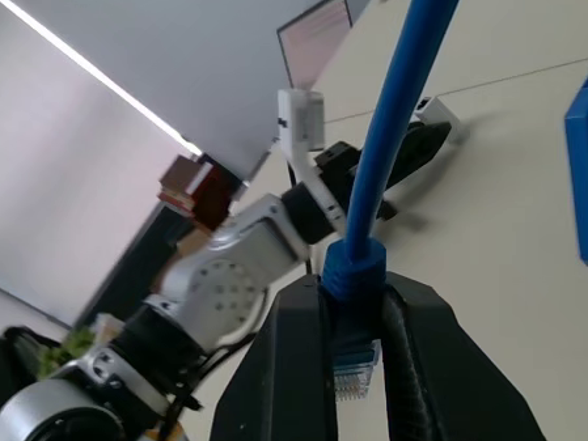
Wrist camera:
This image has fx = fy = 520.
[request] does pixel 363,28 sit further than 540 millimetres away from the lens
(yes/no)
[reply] yes
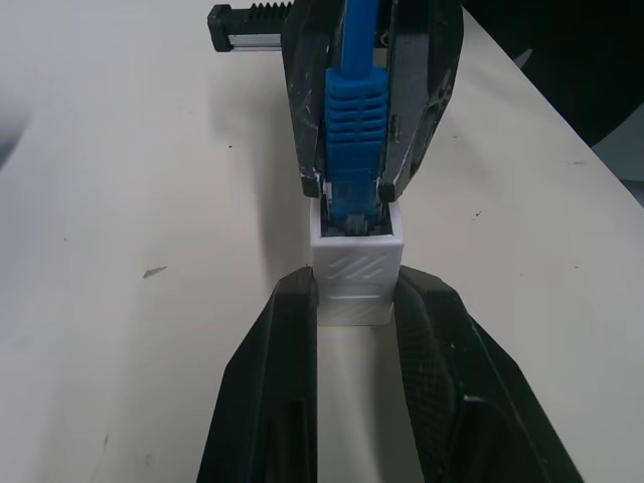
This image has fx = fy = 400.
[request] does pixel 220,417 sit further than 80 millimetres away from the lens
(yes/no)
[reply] no
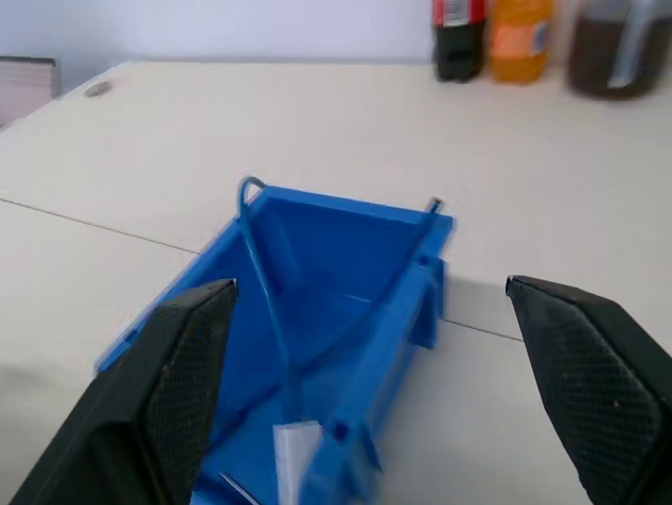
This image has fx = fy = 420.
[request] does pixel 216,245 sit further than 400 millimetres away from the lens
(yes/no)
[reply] no
